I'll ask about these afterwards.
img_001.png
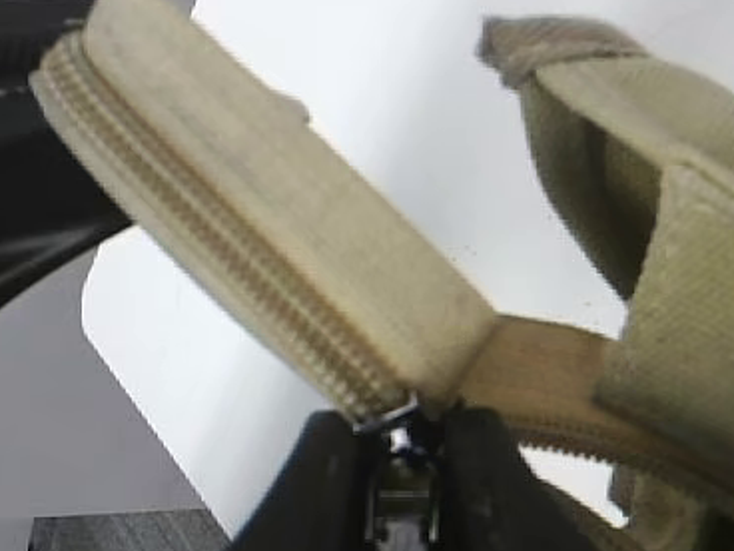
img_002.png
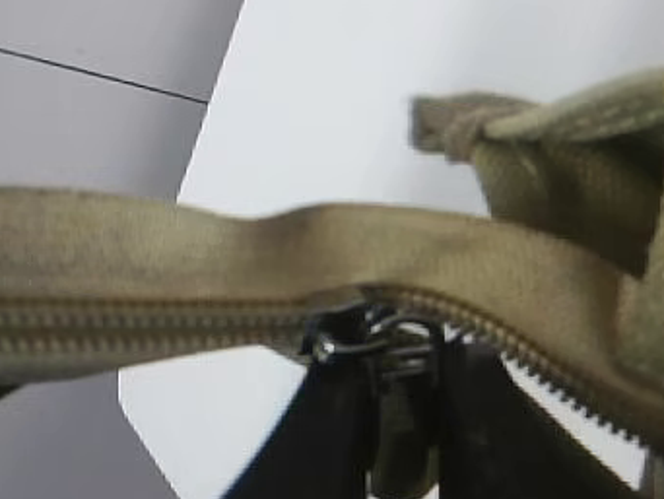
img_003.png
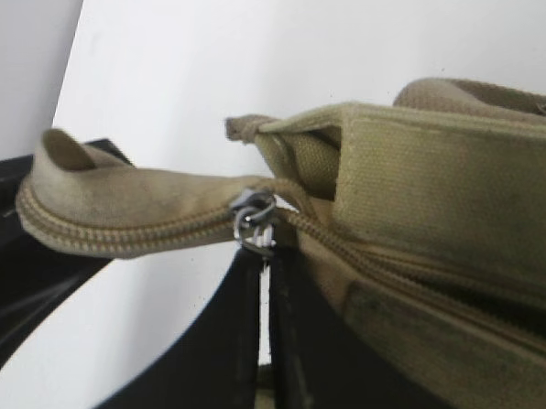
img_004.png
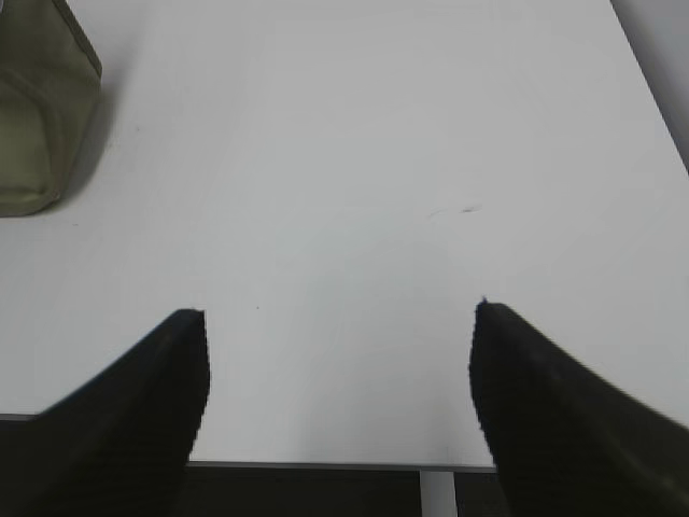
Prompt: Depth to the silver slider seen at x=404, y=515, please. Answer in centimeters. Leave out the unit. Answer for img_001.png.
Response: 10.4

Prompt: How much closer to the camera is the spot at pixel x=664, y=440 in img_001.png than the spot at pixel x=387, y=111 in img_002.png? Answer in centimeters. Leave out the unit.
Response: 37.1

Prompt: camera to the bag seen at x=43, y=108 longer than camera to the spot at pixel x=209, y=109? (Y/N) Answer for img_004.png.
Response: N.

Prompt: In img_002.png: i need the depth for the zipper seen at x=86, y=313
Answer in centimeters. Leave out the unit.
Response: 10.7

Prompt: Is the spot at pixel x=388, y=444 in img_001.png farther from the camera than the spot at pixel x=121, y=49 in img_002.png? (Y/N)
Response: N.

